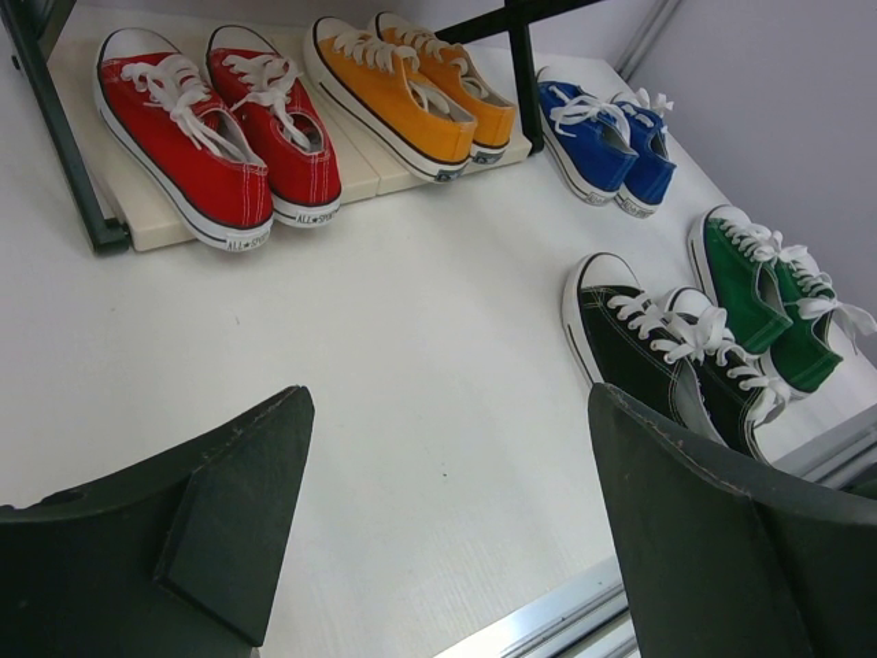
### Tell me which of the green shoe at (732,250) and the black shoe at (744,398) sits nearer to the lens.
black shoe

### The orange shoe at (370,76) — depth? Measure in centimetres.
54.1

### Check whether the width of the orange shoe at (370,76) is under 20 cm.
yes

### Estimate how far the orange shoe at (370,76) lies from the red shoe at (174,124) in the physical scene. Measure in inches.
8.3

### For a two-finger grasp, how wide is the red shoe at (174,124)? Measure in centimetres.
7.8

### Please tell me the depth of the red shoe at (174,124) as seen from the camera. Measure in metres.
0.410

